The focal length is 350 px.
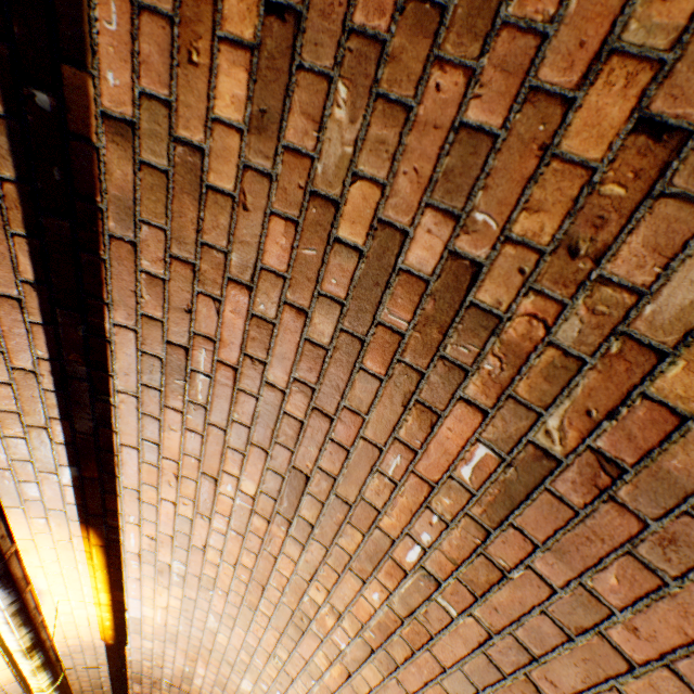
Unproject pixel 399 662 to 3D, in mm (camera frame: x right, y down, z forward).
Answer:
(206, 1236, 1361)

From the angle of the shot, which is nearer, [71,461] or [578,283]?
[578,283]

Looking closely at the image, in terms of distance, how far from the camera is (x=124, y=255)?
3.46 ft

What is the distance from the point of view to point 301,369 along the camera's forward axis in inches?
43.4

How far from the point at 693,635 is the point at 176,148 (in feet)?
5.18

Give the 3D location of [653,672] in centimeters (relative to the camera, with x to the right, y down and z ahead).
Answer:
(67, 71, 76)

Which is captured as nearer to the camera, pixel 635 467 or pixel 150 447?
pixel 635 467

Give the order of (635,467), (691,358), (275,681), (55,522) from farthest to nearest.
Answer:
1. (275,681)
2. (55,522)
3. (635,467)
4. (691,358)

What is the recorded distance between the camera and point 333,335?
39.7 inches

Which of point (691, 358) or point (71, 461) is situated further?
point (71, 461)

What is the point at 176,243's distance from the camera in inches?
39.8

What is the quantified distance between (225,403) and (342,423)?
0.47 metres

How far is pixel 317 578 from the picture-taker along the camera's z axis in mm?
1528

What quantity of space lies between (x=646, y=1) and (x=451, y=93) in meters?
0.29

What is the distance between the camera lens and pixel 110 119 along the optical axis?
87cm

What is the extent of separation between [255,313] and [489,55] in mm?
816

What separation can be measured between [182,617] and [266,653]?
0.68 meters

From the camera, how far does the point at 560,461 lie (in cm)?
80

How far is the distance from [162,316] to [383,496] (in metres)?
0.95

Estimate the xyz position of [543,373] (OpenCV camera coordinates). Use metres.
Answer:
(0.44, 0.06, 0.77)

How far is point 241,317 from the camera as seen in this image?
109 cm

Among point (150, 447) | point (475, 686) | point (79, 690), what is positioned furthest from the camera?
point (79, 690)

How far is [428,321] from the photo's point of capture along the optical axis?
870 mm
